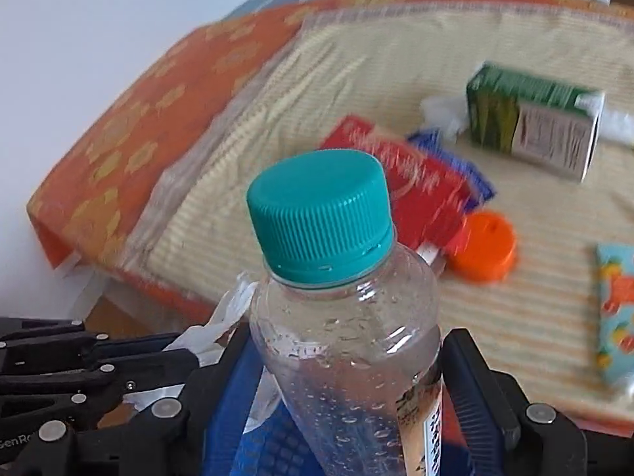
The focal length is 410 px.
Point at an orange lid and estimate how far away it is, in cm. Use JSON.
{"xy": [489, 256], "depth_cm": 24.9}
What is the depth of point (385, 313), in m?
0.09
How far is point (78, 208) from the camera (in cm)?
54.9
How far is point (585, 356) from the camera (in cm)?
21.2
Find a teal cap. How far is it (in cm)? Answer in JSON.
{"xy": [320, 217], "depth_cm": 7.7}
